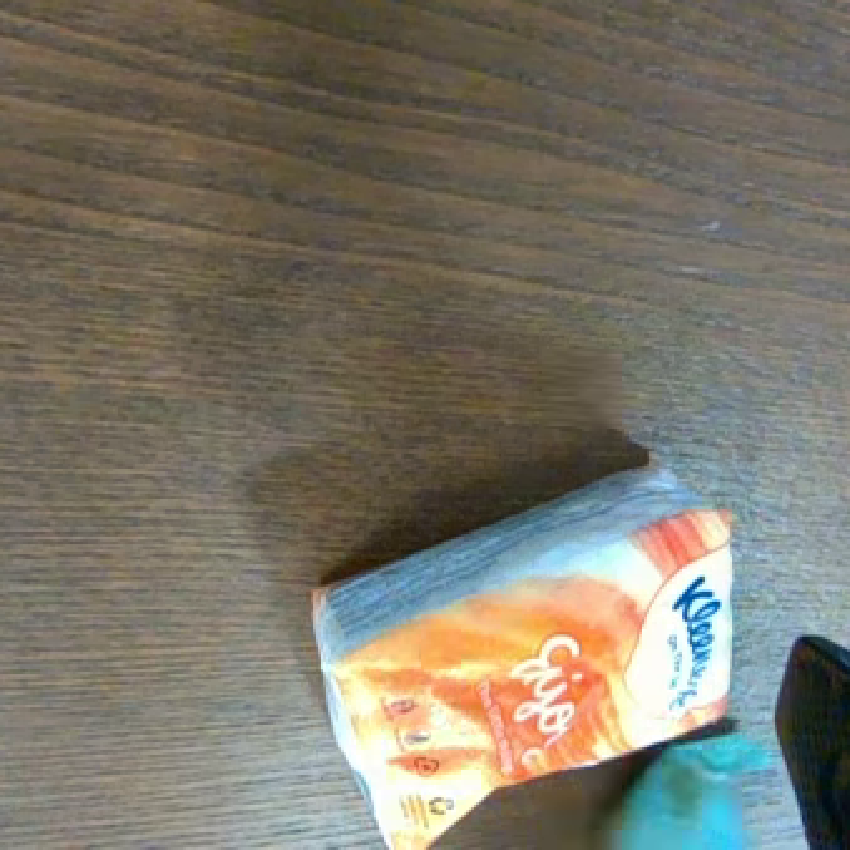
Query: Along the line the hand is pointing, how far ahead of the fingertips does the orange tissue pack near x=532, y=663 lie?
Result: 1.3in
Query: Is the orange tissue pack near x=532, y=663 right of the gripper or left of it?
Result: Right
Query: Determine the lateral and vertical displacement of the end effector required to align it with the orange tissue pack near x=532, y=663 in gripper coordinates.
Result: Right: 1.0in, down: 1.1in
